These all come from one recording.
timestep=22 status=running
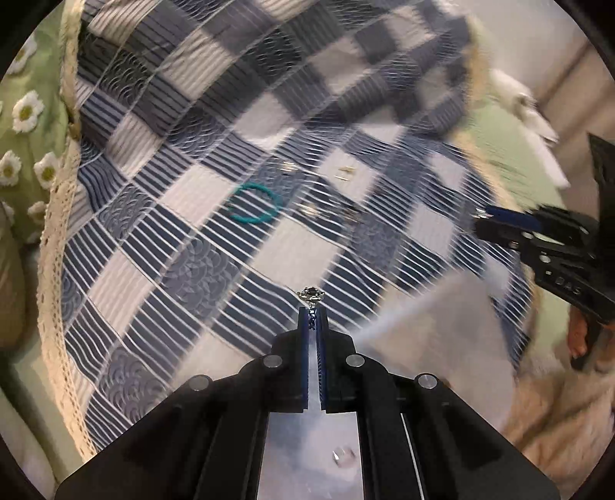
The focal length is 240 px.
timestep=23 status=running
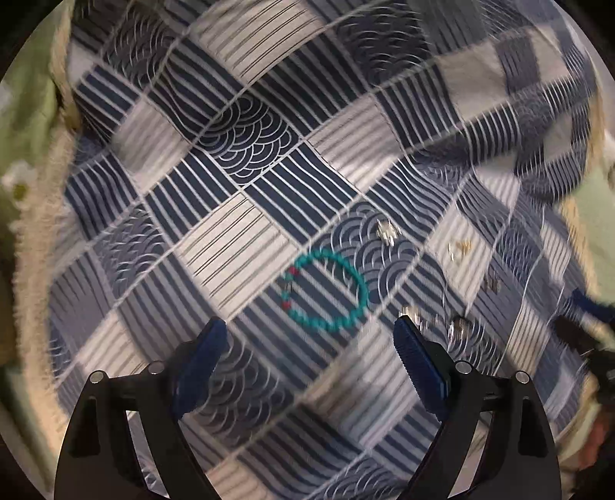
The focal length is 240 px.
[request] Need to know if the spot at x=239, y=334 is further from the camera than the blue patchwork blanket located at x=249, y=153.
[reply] no
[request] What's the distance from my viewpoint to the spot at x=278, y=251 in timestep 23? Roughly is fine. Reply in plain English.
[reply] In camera coordinates, the spot at x=278, y=251 in timestep 23 has a depth of 17 centimeters.
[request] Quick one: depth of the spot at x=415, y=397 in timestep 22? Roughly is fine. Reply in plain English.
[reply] The camera sees the spot at x=415, y=397 in timestep 22 at a depth of 6 centimeters.
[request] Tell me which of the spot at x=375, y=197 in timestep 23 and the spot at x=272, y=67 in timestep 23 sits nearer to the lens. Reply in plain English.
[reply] Between the spot at x=272, y=67 in timestep 23 and the spot at x=375, y=197 in timestep 23, the nearer to the camera turns out to be the spot at x=272, y=67 in timestep 23.
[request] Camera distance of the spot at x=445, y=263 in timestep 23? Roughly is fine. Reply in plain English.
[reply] The estimated depth of the spot at x=445, y=263 in timestep 23 from the camera is 18 centimeters.
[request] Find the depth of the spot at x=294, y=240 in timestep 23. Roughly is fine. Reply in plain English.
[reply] The depth of the spot at x=294, y=240 in timestep 23 is 18 centimeters.
